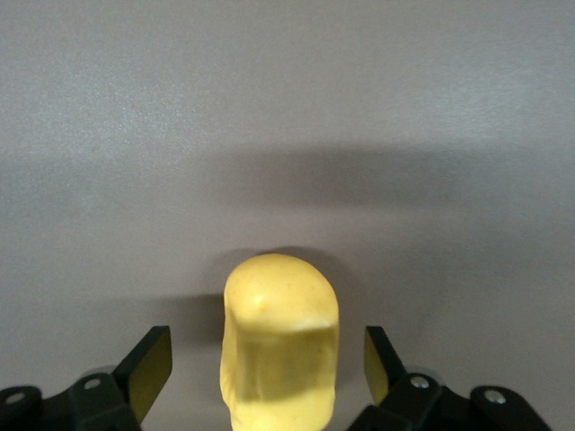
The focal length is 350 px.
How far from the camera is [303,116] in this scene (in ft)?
0.527

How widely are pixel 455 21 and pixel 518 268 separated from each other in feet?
0.404

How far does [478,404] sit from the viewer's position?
95 mm

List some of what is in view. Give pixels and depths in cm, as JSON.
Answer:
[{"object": "potato", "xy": [280, 341], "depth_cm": 14.6}]

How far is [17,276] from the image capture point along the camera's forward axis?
171mm

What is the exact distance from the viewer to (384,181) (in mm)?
166

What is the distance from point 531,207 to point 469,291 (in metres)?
0.051

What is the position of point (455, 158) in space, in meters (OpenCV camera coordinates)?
(0.079, -0.029, 0.165)

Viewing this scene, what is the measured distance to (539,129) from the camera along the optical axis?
0.546ft

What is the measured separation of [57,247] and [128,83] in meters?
0.087

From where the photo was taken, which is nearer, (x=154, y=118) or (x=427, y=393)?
(x=427, y=393)

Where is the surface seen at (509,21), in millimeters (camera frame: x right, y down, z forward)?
(100, -90, 158)

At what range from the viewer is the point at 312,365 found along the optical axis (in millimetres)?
153

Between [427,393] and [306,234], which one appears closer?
[427,393]

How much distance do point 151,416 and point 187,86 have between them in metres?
0.172

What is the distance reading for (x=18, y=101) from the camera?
15.6cm

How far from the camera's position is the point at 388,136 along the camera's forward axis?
0.535 feet

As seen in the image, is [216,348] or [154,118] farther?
[216,348]
